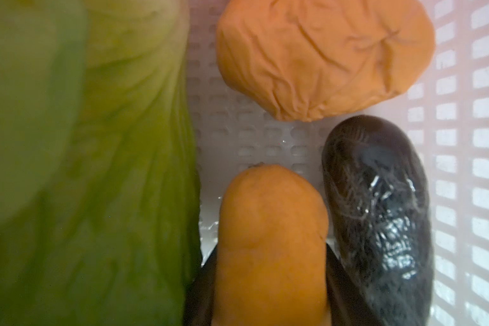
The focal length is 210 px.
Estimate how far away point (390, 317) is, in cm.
8.7
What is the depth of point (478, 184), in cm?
7.8
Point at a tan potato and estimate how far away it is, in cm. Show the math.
Position in the image: (271, 211)
Endpoints: (217, 246), (325, 246)
Apparent span = 325 - 217 = 108 px
Physical span ≈ 3.8 cm
Depth = focal length × physical span / apparent span = 210 × 3.8 / 108 = 7.4 cm
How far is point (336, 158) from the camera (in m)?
0.090
